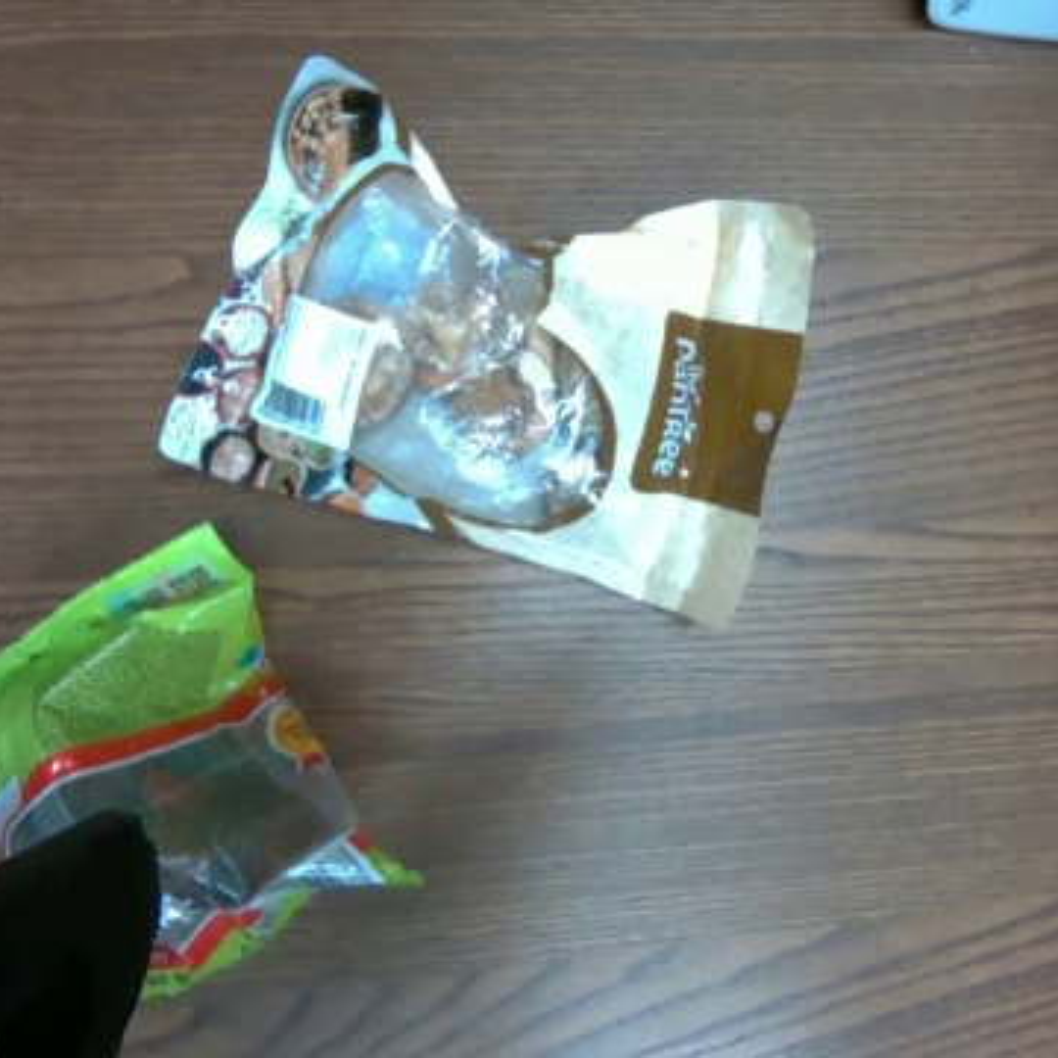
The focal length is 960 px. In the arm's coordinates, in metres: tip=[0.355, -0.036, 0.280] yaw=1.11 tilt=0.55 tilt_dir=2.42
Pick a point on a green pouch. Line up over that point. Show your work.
Green pouch: at (113, 721)
Going straight down, the gripper lands at: (528, 667)
Gap right in the picture ≈ -0.135 m
Gap up in the picture ≈ -0.014 m
Picture right, in the arm's axes = (cos(yaw), sin(yaw)) = (cos(1.11), sin(1.11)) = (0.445, 0.896)
Picture up, in the arm's axes = (-sin(yaw), cos(yaw)) = (-0.896, 0.445)
Move = gap right * picture right + gap up * picture up = -0.135 * (0.445, 0.896) + (-0.014) * (-0.896, 0.445) = (-0.048, -0.127) m
Target = tip + move = (0.355, -0.036) + (-0.048, -0.127) = (0.307, -0.163) m
Length of the move = sqrt((-0.048)^2 + (-0.127)^2) = 0.136 m
Lined up to begin with (within 0.02 m)? 0.136 >= 0.02, so no
